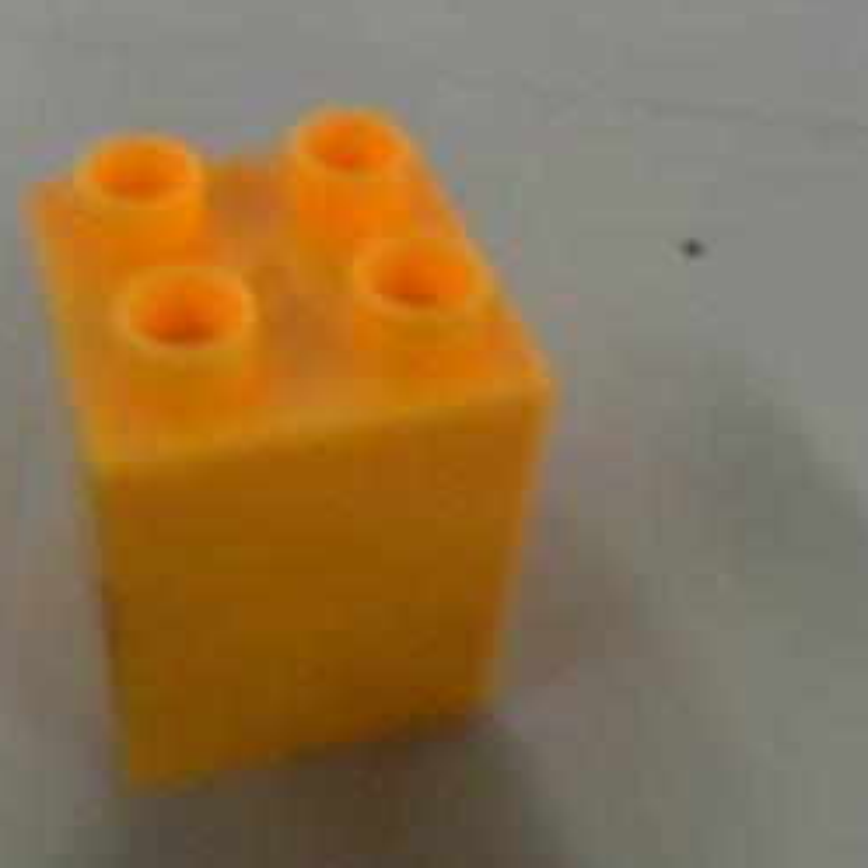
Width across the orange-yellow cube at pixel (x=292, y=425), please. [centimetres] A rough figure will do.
It's about 3 cm across.
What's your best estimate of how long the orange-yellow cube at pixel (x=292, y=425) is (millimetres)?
close to 51 mm
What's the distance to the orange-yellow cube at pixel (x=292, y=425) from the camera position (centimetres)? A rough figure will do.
Its depth is about 10 cm.
